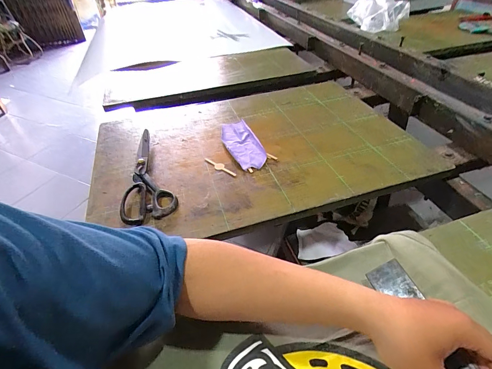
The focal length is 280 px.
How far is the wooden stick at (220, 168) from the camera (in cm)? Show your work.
Edge pixels: (205, 161), (235, 173)
Physical span ~ 5.8 cm
Span in pixels = sqrt((235 - 205)**2 + (173 - 161)**2) = 32 px
Distance = focal length * physical span / span in pixels = 280 * 5.8 / 32 = 50.8 cm
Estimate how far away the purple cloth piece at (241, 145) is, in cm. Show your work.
Edge pixels: (227, 123), (260, 168)
Physical span ~ 11.1 cm
Span in pixels = sqrt((260 - 227)**2 + (168 - 123)**2) = 56 px
Distance = focal length * physical span / span in pixels = 280 * 11.1 / 56 = 55.5 cm
